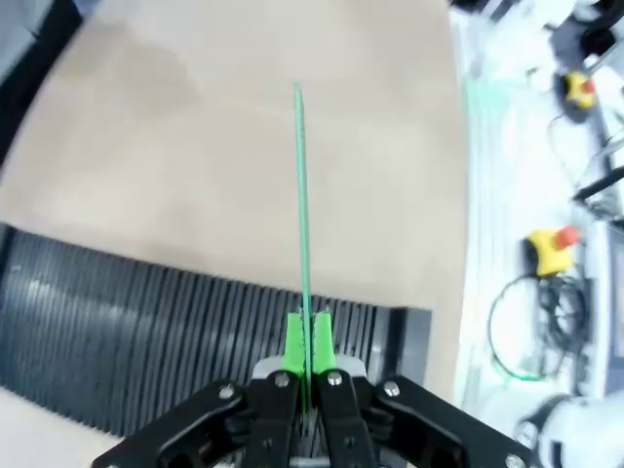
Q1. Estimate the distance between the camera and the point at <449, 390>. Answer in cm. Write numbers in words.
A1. thirty-five centimetres

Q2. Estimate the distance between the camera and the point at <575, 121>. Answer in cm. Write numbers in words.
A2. seventy centimetres

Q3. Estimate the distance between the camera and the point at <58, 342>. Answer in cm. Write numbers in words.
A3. twenty-eight centimetres

